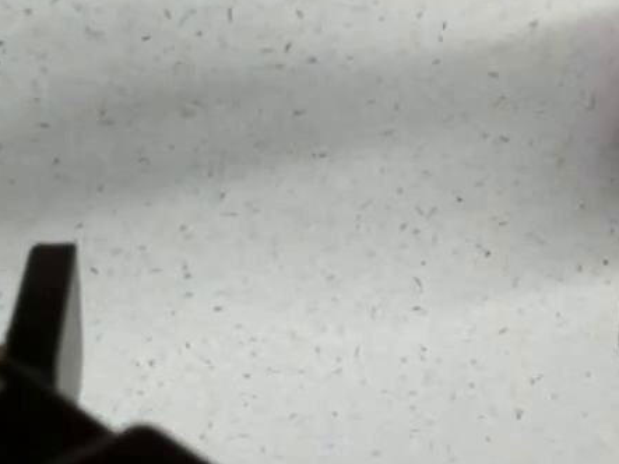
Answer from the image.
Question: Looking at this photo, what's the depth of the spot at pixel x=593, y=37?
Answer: Approx. 11.8 inches

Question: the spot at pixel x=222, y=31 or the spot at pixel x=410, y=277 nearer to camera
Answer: The spot at pixel x=222, y=31

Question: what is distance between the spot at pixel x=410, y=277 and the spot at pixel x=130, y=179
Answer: Approx. 3.9 inches

